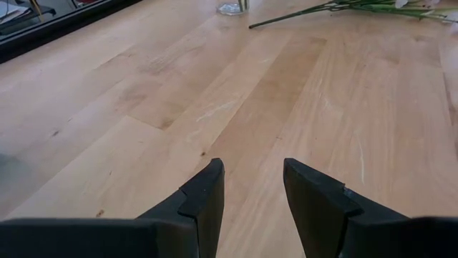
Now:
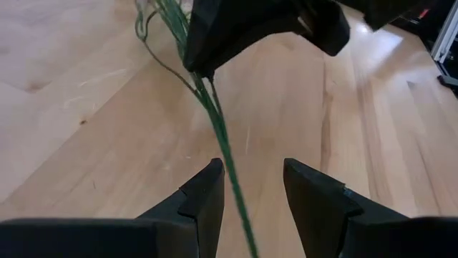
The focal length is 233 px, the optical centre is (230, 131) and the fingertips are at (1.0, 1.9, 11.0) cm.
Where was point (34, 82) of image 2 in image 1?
[165, 120]
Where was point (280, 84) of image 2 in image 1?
[390, 103]
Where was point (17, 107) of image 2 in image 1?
[155, 142]
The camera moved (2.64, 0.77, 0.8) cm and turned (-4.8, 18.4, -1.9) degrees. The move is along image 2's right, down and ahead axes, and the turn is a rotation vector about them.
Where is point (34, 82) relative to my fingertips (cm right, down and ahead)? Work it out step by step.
In image 1: (165, 120)
Lens distortion: small
With the camera's turn undone = (165, 120) rotated by (4.8, -18.4, 1.9) degrees = (73, 93)
Disparity in x = 73 − 34 = 39 px
Pixels from centre = 73 − 230 = -157 px
Depth = (focal length × move right − pixels from centre × move ahead) ÷ disparity = (233 × 2.64 − (-157) × 0.8) ÷ 39 = (615.12 − (-125.6)) ÷ 39 = 740.72 ÷ 39 = 19.0 cm
Right of the camera ≈ -16.2 cm
Down from the camera ≈ -4.1 cm
From the fingertips = (right, down, depth) − fingertips = (-16.2, -4.1, 19.0) − (1.0, 1.9, 11.0) = (-17.2, -6.0, 8.0) cm
Would the fingertips close on that exact spot? no
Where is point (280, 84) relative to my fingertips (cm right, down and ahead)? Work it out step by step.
In image 1: (390, 103)
Lens distortion: small, but the parallax is too slight for a reliable depth
Depth by eye ≈ 26.8 cm
Right of the camera = (x − centre x) × depth ÷ focal length = (280 − 230) × 26.8 ÷ 233 = 5.8 cm
Down from the camera = (y − centre y) × depth ÷ focal length = (84 − 131) × 26.8 ÷ 233 = -5.4 cm
From the fingertips = (right, down, depth) − fingertips = (5.8, -5.4, 26.8) − (1.0, 1.9, 11.0) = (4.8, -7.3, 15.8) cm
Would the fingertips close on that exact spot? no
